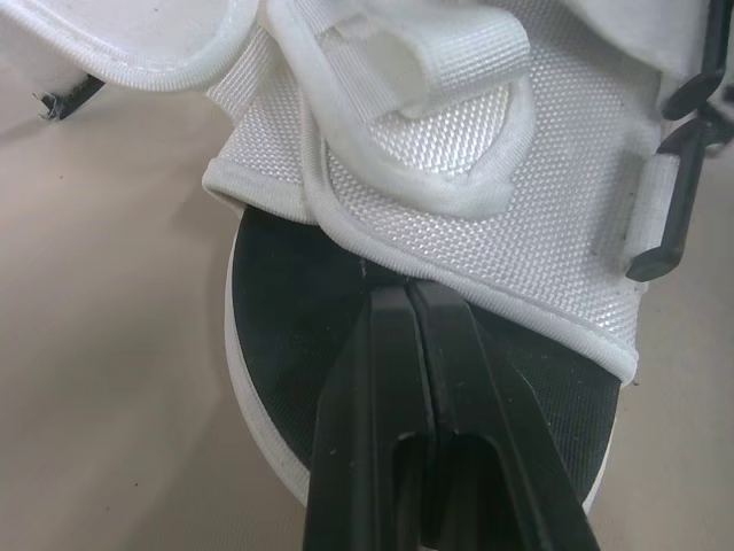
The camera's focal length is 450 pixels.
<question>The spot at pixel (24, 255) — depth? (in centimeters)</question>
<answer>Depth: 12.5 centimeters.</answer>
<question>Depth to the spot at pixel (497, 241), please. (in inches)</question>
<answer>Around 3.8 inches.</answer>
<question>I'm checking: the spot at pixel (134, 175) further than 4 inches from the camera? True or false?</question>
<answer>True</answer>
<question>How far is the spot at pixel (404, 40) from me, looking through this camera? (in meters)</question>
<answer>Roughly 0.079 meters from the viewpoint.</answer>
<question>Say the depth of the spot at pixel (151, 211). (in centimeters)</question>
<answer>The camera is 14.0 centimeters from the spot at pixel (151, 211).</answer>
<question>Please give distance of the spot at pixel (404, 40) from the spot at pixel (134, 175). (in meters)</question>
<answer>Roughly 0.113 meters in a straight line.</answer>
